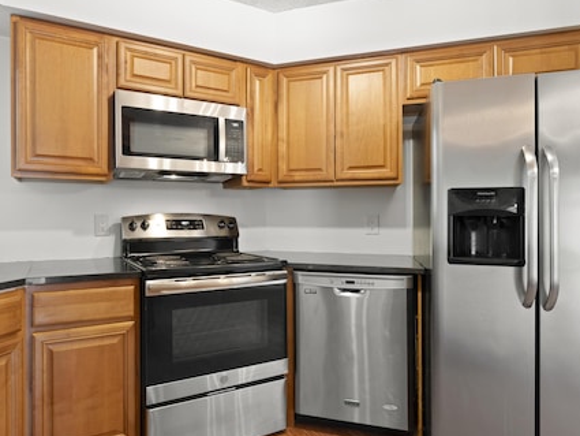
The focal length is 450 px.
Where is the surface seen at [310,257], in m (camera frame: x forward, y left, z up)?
(2.79, -0.12, -0.25)

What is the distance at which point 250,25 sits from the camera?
110 inches

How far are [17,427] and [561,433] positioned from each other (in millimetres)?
2241

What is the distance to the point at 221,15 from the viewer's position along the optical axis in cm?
269

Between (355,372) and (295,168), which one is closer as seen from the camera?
(355,372)

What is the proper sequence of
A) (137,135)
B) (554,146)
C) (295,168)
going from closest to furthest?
1. (554,146)
2. (137,135)
3. (295,168)

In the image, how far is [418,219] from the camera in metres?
2.93

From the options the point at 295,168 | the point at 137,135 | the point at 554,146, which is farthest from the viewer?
the point at 295,168

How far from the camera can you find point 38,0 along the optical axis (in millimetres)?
2077

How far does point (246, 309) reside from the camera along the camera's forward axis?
2.32 metres

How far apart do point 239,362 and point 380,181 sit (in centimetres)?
132

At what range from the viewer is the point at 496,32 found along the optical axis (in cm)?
254

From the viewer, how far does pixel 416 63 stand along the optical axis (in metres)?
2.66

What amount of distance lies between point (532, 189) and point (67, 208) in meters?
2.31

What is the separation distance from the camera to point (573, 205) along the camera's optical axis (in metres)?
1.93

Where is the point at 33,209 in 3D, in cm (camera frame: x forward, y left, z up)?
(237, 141, 4)

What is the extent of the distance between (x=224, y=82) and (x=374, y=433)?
7.06ft

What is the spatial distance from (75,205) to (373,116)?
5.91 feet

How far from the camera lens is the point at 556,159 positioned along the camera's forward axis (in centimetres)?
194

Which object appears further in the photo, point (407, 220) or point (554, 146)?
point (407, 220)

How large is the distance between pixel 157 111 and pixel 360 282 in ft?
4.63

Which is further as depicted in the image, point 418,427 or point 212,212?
point 212,212

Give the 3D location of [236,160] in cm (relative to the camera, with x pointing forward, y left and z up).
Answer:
(265, 32, 33)
